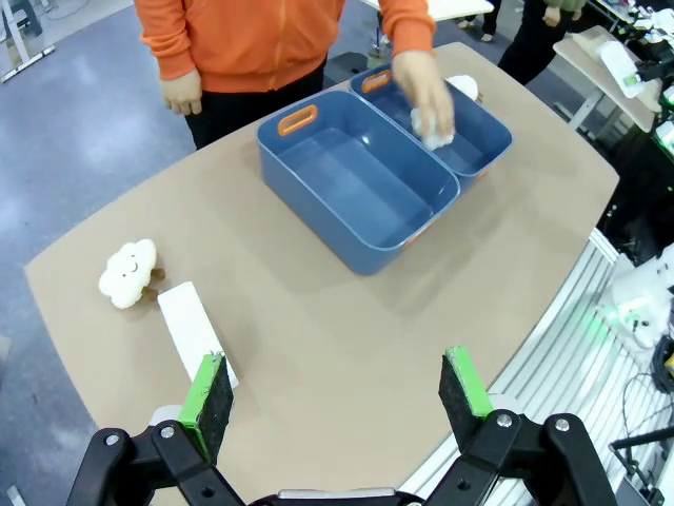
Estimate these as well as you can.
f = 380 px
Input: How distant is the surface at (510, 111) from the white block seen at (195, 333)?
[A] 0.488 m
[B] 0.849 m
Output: B
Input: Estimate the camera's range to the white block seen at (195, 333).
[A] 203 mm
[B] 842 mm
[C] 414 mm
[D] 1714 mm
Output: C
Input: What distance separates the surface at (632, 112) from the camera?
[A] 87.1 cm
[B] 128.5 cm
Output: B
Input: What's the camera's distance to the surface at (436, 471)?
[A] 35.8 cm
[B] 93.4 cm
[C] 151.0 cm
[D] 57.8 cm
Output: D
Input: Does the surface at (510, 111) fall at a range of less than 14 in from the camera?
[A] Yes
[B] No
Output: B
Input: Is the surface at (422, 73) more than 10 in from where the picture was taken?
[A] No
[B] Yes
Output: B
